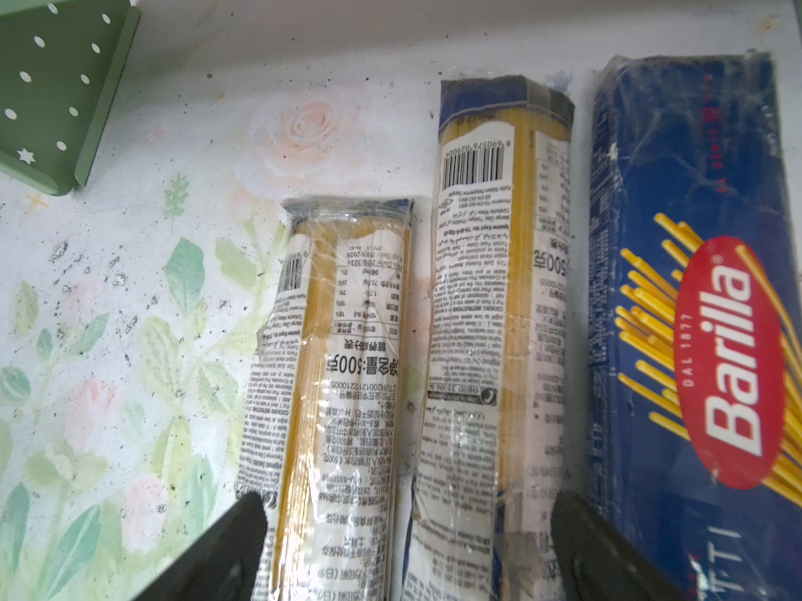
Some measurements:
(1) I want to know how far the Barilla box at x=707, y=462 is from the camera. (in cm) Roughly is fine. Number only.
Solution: 12
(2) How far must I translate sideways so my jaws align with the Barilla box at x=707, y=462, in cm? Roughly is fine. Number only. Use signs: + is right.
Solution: +10
